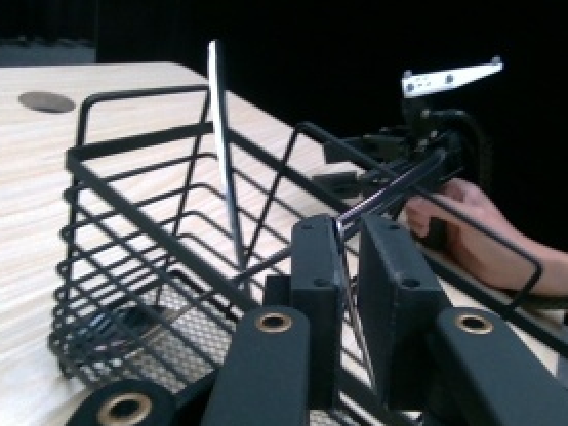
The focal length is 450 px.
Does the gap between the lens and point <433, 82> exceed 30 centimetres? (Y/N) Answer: Y
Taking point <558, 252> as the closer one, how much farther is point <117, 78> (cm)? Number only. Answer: 18.7
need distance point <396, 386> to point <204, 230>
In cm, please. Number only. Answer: 29.3
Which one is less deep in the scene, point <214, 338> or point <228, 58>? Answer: point <214, 338>
